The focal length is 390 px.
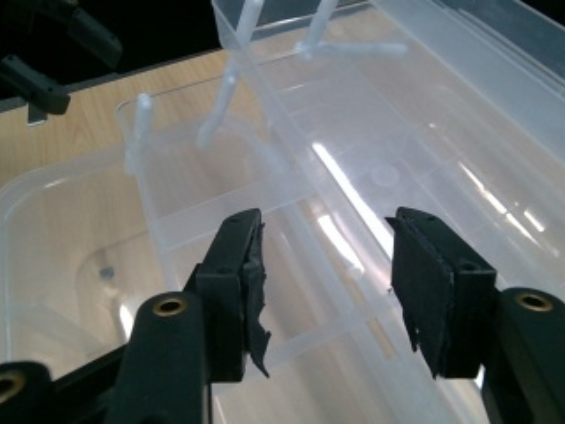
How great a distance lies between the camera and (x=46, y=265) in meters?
0.347

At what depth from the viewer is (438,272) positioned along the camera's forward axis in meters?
0.074

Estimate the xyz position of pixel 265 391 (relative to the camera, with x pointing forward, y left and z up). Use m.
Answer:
(0.283, 0.012, -0.132)

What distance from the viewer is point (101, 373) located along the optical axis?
0.066 meters

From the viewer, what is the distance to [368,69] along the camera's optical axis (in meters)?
0.273

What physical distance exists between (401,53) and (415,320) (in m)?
0.225

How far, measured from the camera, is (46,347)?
0.268 metres

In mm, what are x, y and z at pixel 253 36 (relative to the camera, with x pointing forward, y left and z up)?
(251, 19, 115)

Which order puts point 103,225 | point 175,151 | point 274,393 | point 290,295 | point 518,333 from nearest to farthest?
point 518,333 → point 274,393 → point 290,295 → point 103,225 → point 175,151

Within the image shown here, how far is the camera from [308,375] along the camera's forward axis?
28.8cm

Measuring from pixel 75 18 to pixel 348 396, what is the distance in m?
0.341

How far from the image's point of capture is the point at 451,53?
21.5 cm

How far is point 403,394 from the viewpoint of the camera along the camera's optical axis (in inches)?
10.88

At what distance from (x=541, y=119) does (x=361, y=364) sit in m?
0.206

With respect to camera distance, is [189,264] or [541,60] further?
[189,264]

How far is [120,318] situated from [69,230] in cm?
11.2

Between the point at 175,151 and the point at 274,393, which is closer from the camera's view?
the point at 274,393
